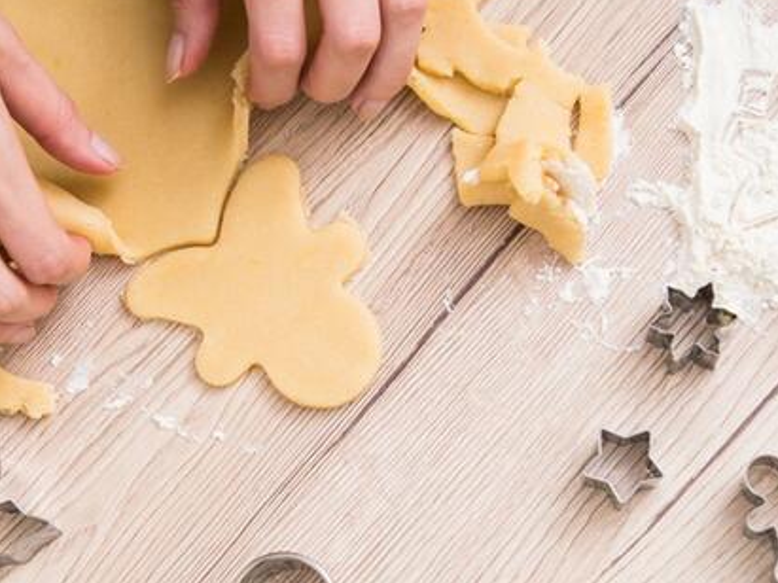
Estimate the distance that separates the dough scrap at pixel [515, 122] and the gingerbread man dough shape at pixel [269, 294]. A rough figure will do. 4 in
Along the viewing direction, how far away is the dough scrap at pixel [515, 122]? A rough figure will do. 25 in
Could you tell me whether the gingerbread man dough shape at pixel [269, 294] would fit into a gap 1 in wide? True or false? False
